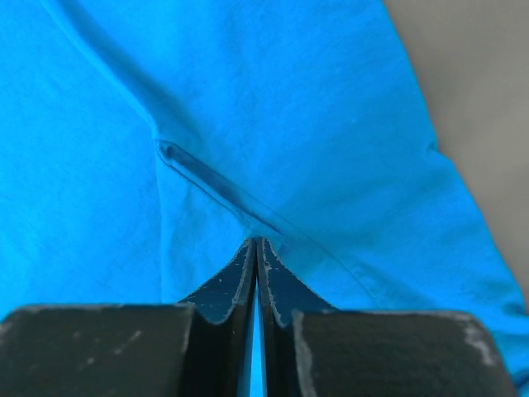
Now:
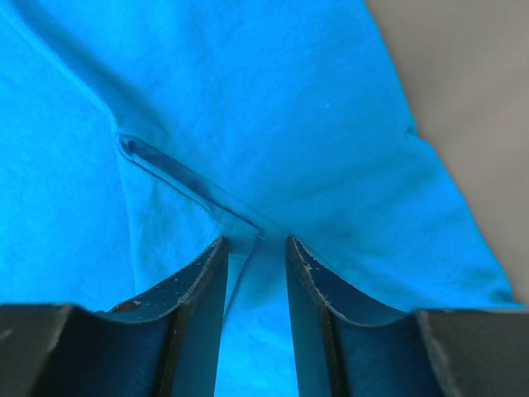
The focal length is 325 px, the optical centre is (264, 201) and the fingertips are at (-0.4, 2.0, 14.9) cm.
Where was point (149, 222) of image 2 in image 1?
[180, 224]
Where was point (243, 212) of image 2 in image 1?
[269, 218]
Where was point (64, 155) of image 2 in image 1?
[103, 157]
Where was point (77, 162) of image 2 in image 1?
[115, 164]
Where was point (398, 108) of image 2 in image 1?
[421, 125]
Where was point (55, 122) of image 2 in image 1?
[97, 126]
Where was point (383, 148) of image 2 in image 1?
[404, 162]
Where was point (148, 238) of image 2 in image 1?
[178, 238]
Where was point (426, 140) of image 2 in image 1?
[447, 155]
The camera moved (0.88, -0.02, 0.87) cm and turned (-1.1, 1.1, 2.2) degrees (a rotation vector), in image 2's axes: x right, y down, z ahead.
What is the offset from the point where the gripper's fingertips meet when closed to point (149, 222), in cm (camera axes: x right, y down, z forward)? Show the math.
Match in image 1: (180, 224)
Lens distortion: small
Without the rotation = (180, 224) rotated by (1.1, -1.1, -2.2) degrees = (174, 221)
Parallax in x = 174 - 149 = 25 px
Pixels from centre = 174 - 264 = -90 px
Depth = (focal length × move right - pixels from centre × move ahead) / parallax = (325 × 0.88 - (-90) × 0.87) / 25 = (286 - (-78.3)) / 25 = 364.3 / 25 = 14.6 cm
Right of the camera = (x - centre x) × depth / focal length = (149 - 264) × 14.6 / 325 = -5.2 cm
Down from the camera = (y - centre y) × depth / focal length = (222 - 201) × 14.6 / 325 = 0.9 cm
Offset = (right, down, depth) - fingertips = (-5.2, 0.9, 14.6) - (-0.4, 2.0, 14.9) = (-4.8, -1.1, -0.3) cm
If I closed now, would that point be between the fingertips? maybe
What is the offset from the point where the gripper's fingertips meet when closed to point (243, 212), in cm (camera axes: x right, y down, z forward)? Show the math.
Match in image 1: (269, 218)
Lens distortion: small
Without the rotation = (269, 218) rotated by (1.1, -1.1, -2.2) degrees = (263, 212)
Parallax in x = 263 - 243 = 20 px
Pixels from centre = 263 - 264 = -1 px
Depth = (focal length × move right - pixels from centre × move ahead) / parallax = (325 × 0.88 - (-1) × 0.87) / 20 = (286 - (-0.87)) / 20 = 286.87 / 20 = 14.3 cm
Right of the camera = (x - centre x) × depth / focal length = (243 - 264) × 14.3 / 325 = -0.9 cm
Down from the camera = (y - centre y) × depth / focal length = (212 - 201) × 14.3 / 325 = 0.5 cm
Offset = (right, down, depth) - fingertips = (-0.9, 0.5, 14.3) - (-0.4, 2.0, 14.9) = (-0.5, -1.5, -0.6) cm
If I closed now, would that point be between the fingertips? maybe
